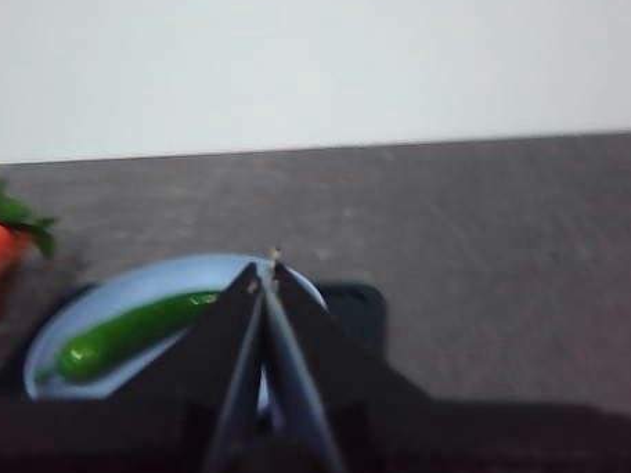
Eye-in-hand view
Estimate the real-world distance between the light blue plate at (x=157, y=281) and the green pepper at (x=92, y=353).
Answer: 97 millimeters
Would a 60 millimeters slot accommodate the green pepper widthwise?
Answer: Yes
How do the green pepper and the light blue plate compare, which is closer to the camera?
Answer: The green pepper
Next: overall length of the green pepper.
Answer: 134 millimeters
